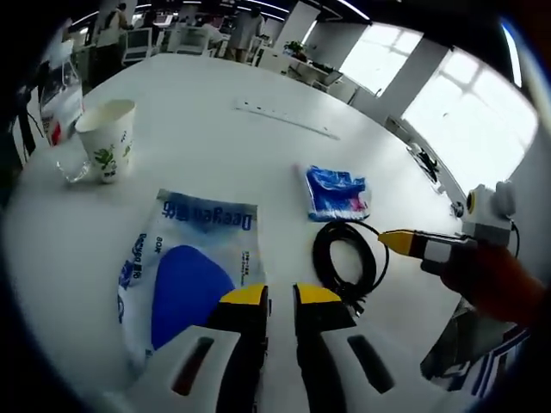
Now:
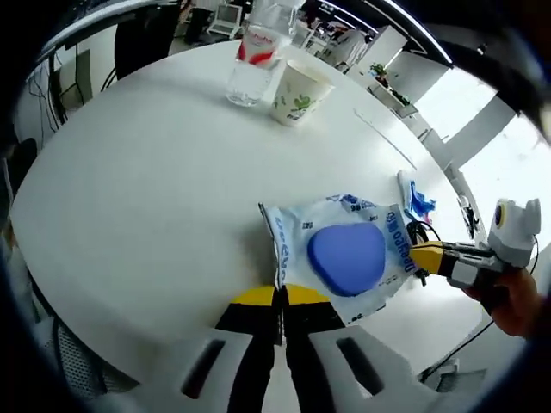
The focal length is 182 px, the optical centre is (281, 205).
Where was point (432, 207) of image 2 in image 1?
[361, 188]
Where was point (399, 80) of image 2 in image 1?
[318, 51]
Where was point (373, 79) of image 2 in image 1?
[289, 58]
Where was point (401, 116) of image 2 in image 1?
[326, 85]
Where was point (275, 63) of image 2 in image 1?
[70, 130]
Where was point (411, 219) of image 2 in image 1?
[323, 222]
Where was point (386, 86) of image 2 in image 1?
[304, 60]
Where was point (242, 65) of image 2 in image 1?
[53, 149]
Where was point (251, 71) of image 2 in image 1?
[60, 148]
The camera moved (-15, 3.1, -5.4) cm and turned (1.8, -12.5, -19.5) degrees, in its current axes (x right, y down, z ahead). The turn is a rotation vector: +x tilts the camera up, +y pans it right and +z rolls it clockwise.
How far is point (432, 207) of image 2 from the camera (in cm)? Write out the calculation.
Same point in image 1: (361, 188)
Lens distortion: too large to triangulate
Depth by eye ≈ 30.9 cm
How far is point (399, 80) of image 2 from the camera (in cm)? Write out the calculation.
Same point in image 1: (318, 51)
Lens distortion: too large to triangulate
Depth by eye ≈ 350.8 cm
